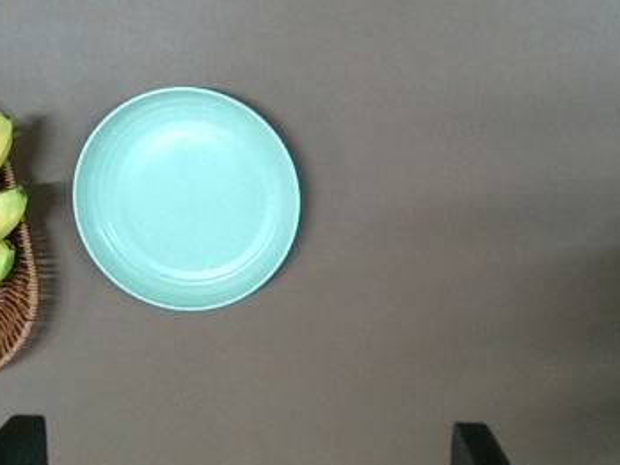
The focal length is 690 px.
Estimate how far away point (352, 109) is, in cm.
60.3
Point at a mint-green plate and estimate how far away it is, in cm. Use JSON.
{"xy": [187, 185], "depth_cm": 61.6}
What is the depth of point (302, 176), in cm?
61.6
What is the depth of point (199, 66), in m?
0.599
